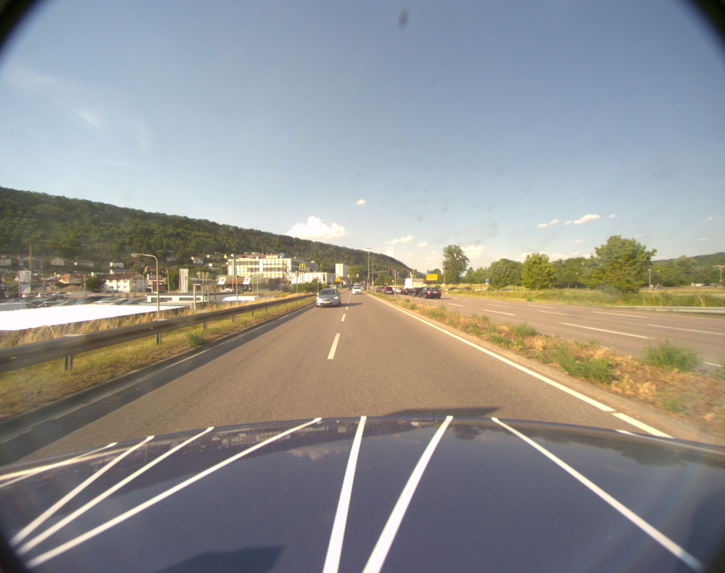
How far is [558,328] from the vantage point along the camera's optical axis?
9.41m

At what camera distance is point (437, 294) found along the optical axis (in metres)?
30.5

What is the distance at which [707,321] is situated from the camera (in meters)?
13.0

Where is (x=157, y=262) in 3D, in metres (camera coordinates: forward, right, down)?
(14.95, -12.15, -1.58)

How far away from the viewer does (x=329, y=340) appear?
7891 mm

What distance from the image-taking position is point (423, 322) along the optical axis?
10959 mm

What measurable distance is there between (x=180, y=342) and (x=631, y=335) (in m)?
14.0

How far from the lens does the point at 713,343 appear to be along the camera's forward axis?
7307mm

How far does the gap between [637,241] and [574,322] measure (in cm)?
3299

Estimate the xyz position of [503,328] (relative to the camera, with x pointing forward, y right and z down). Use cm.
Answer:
(810, 444, 126)

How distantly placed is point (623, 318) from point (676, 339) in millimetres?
7378

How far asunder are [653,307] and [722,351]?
14165 mm

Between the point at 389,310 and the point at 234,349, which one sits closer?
the point at 234,349

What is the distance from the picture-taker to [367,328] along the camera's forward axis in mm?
9910

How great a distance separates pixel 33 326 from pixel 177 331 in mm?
10268

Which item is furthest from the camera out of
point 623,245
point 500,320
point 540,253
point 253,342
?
point 540,253

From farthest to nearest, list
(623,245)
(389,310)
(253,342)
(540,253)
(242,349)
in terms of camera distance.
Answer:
(540,253) > (623,245) > (389,310) > (253,342) > (242,349)

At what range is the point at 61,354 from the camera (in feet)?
12.9

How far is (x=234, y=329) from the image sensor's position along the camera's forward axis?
955 centimetres

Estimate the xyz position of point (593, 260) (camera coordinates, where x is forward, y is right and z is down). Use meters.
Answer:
(34.59, 31.23, -3.91)

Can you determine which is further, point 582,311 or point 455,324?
point 582,311

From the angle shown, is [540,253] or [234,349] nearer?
[234,349]

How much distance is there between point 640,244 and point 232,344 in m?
46.3
